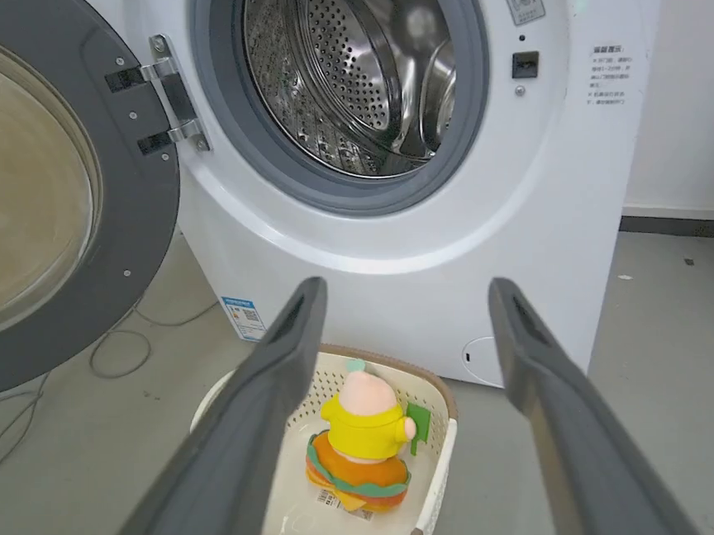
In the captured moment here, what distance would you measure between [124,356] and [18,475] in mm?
261

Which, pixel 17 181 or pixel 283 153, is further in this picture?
pixel 283 153

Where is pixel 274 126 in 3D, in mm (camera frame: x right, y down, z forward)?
(-113, -196, 577)

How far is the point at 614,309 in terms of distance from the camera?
0.703 metres

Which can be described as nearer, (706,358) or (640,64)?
(640,64)

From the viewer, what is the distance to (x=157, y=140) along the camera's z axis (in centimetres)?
51.3

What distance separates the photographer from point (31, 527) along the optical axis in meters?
0.622

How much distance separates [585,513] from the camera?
56 millimetres

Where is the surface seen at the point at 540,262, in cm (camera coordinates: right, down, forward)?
(20.4, -0.5, 43.6)

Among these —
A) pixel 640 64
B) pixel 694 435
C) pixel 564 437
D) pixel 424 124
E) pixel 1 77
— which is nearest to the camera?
pixel 564 437

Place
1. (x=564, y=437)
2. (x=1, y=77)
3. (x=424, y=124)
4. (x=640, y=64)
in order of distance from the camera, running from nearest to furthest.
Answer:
(x=564, y=437) → (x=640, y=64) → (x=1, y=77) → (x=424, y=124)

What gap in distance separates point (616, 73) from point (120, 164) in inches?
19.98

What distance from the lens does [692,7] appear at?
0.595 m

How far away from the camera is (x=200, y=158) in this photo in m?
0.574

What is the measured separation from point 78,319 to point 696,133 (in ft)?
3.405

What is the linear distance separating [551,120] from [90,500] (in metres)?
0.808

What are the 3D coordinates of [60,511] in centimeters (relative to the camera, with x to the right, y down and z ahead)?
(-44.1, 36.5, 63.3)

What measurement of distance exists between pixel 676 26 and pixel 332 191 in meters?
0.655

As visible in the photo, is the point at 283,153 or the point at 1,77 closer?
the point at 1,77

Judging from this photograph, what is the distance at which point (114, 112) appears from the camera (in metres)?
0.466

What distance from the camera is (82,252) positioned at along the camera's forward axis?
48.5cm

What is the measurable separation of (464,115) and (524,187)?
0.094 metres

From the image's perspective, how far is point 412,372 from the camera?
51.1 cm
